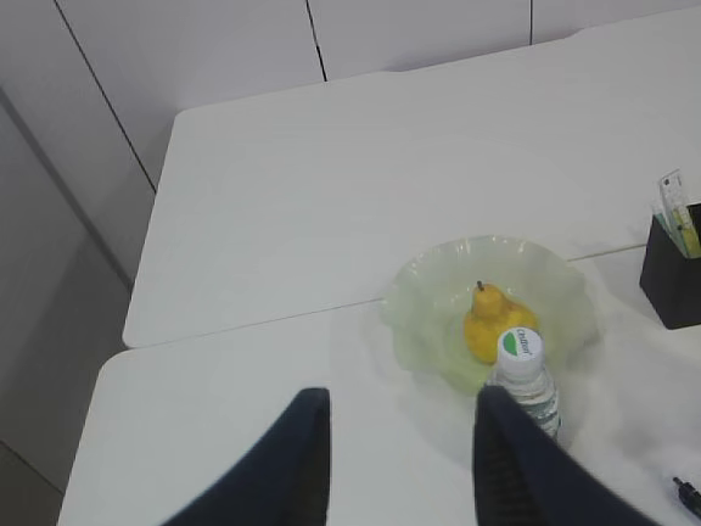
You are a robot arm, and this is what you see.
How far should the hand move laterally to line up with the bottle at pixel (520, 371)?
8.7 centimetres to the right.
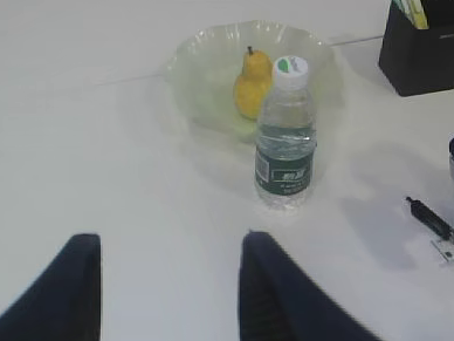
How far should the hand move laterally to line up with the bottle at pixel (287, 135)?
11.7 centimetres to the right.
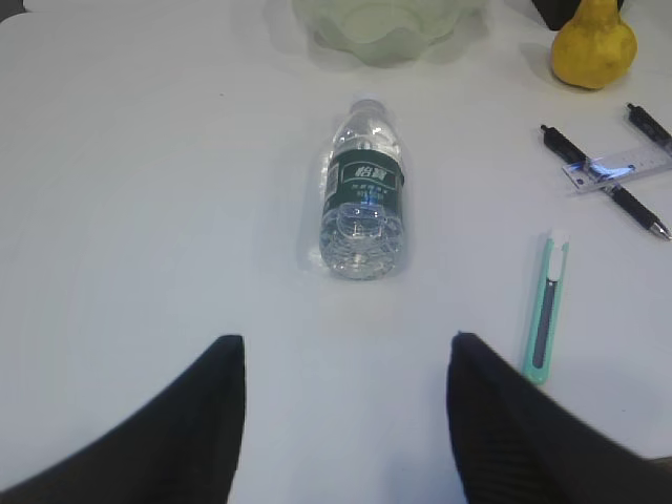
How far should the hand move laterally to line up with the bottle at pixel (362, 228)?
1.5 centimetres to the right.
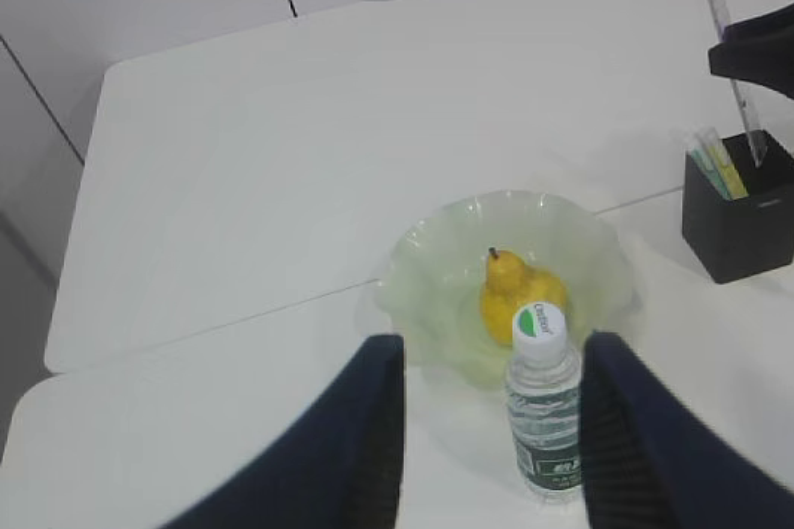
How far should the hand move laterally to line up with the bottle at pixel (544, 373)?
3.6 centimetres to the right.
